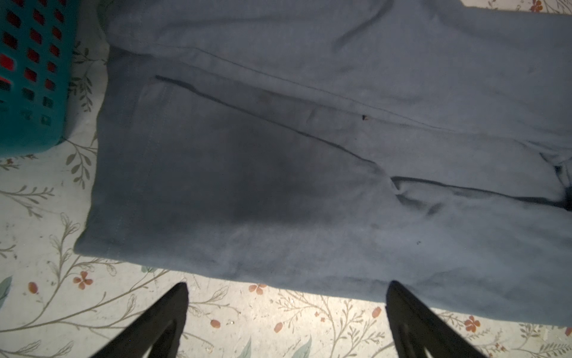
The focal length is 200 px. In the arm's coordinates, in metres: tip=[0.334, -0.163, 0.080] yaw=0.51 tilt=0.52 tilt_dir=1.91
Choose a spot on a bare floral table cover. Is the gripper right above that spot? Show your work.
Bare floral table cover: pixel (70, 299)
Spot straight below the gripper: (276, 251)
Gap right in the picture ≈ -0.152 m
Gap up in the picture ≈ -0.027 m
Picture right, in the arm's axes = (cos(yaw), sin(yaw)) = (cos(0.51), sin(0.51)) = (0.873, 0.488)
Picture up, in the arm's axes = (-sin(yaw), cos(yaw)) = (-0.488, 0.873)
Move = gap right × picture right + gap up × picture up = -0.152 × (0.873, 0.488) + (-0.027) × (-0.488, 0.873) = (-0.120, -0.098) m
New position = tip + move = (0.334, -0.163) + (-0.120, -0.098) = (0.214, -0.261) m
Distance to move = √((-0.120)² + (-0.098)²) = 0.155 m
Lined up (within 0.02 m)? 0.155 ≥ 0.02, so no
